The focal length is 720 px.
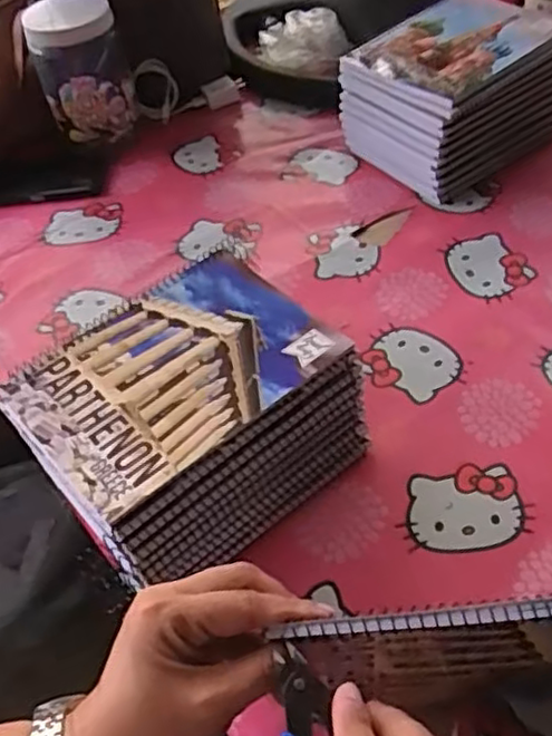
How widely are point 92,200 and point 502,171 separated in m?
0.45

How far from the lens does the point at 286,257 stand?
0.72 meters

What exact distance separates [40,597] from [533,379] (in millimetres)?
839

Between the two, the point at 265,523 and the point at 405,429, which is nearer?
the point at 265,523

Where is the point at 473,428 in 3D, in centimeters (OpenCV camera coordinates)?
(15.5, 4.8, 56.3)

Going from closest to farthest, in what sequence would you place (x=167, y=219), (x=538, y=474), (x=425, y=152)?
(x=538, y=474) → (x=425, y=152) → (x=167, y=219)

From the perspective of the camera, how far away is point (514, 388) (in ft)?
1.91

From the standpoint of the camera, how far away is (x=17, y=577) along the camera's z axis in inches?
43.69

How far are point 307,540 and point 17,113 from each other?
0.62 metres

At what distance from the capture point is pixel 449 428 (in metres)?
0.57

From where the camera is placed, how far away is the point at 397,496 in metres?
0.53

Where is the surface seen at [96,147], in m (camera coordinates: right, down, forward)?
(-0.210, -0.257, 0.858)

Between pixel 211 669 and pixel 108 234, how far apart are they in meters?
0.56

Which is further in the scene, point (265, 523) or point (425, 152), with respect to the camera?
point (425, 152)

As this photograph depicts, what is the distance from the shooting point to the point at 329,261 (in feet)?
2.32

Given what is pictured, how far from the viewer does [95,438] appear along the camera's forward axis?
463mm

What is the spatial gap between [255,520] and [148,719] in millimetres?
203

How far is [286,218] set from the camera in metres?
0.76

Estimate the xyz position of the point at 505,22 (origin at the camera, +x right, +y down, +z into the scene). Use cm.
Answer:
(23.8, -35.7, 74.8)

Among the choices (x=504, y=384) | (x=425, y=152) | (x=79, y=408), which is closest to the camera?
(x=79, y=408)

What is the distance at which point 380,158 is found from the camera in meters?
0.78

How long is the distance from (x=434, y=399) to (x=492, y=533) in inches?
4.90

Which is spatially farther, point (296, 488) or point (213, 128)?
point (213, 128)
